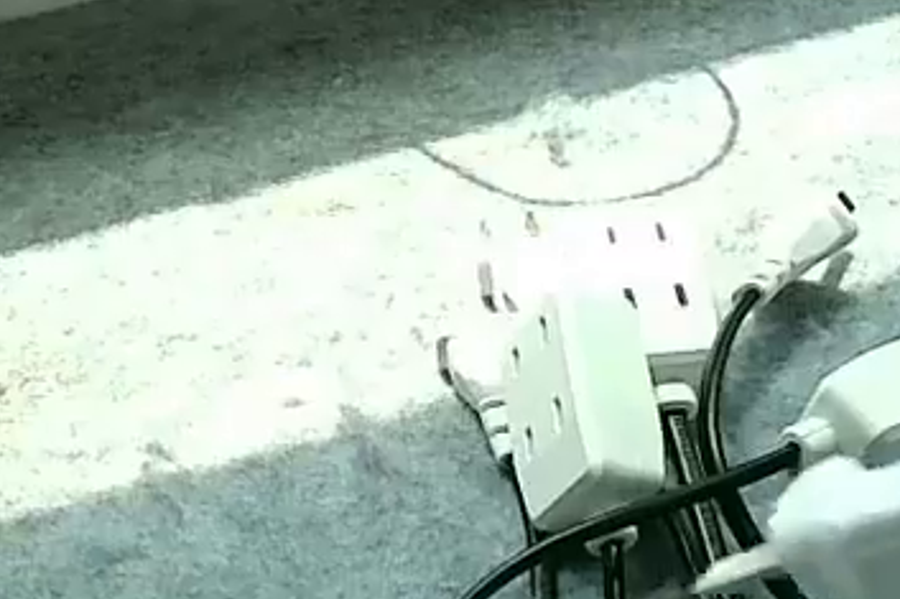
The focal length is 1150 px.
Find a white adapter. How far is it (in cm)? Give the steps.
Position in the image: (580, 393)
Opposite edges: (562, 291), (597, 513)
Span in pixels = sqrt((597 - 562)^2 + (513 - 291)^2) = 225 px
True span: about 5.0 cm
Depth = focal length * true span / span in pixels = 1150 * 5.0 / 225 = 25.6 cm
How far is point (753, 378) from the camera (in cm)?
27.5
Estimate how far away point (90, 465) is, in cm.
27.4
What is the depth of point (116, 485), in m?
0.269
